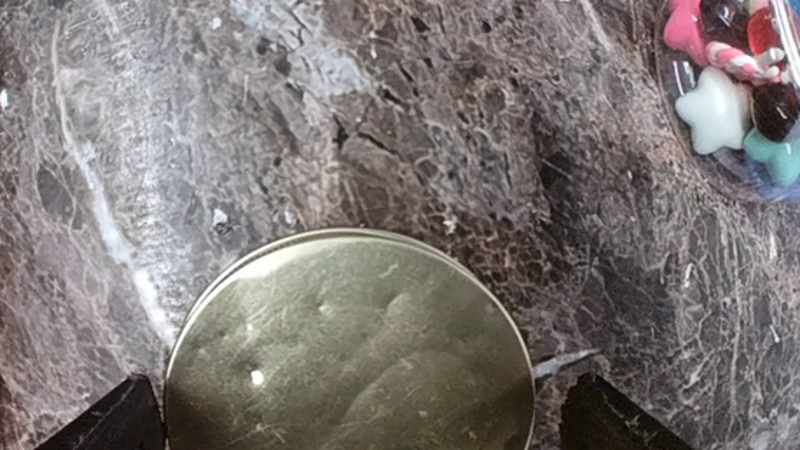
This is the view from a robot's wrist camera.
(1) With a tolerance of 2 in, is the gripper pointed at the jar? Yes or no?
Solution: no
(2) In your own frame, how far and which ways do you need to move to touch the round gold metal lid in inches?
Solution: left by 0.1, then up by 0.4, then forward by 0.1
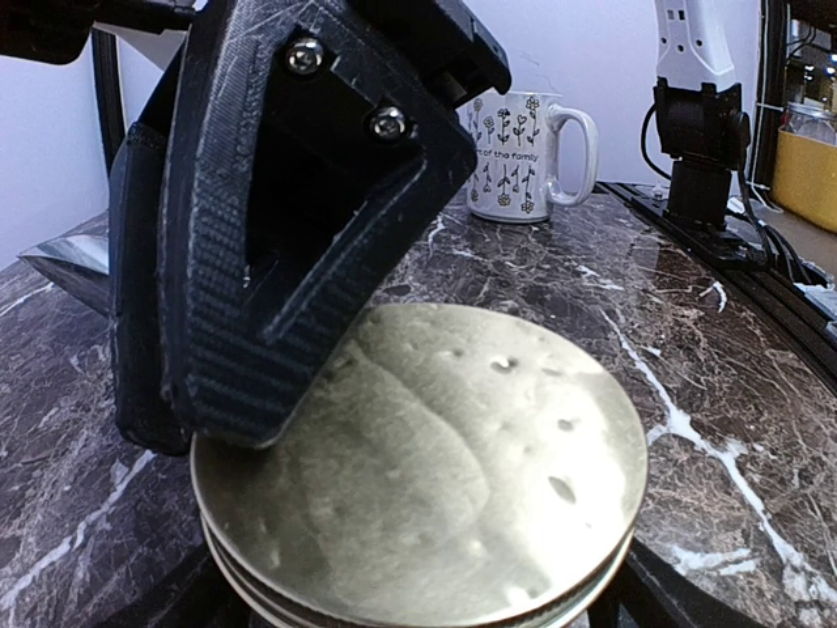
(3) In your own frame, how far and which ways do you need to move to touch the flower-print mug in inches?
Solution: right by 3.4, then up by 3.6, then forward by 12.6
